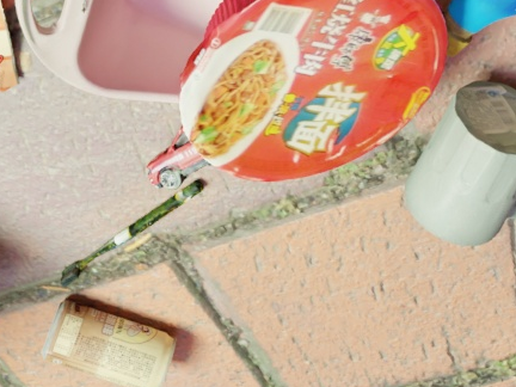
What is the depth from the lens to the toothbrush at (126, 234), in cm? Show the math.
Edges: (56, 284), (203, 180)
True size parallel to the image plane ≈ 16.1 cm
Apparent size = √((203 − 56)² + (284 − 180)²) = 180 px
Focal length ≈ 1100 px
Distance from the camera = focal length × true size ÷ apparent size = 1100 × 16.1 ÷ 180 = 98.4 cm
